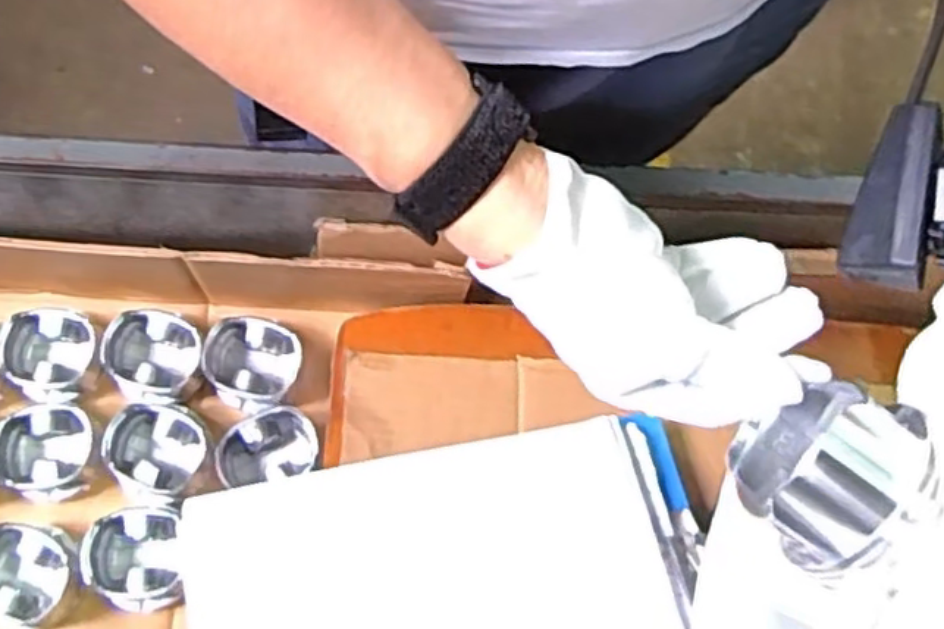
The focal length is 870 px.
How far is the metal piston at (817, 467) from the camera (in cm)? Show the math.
Edges: (773, 530), (913, 410)
True span ≈ 7.2 cm
Span in pixels = √((913 - 773)² + (530 - 410)²) = 184 px
Distance from the camera = focal length · true span / span in pixels = 870 · 7.2 / 184 = 34.0 cm
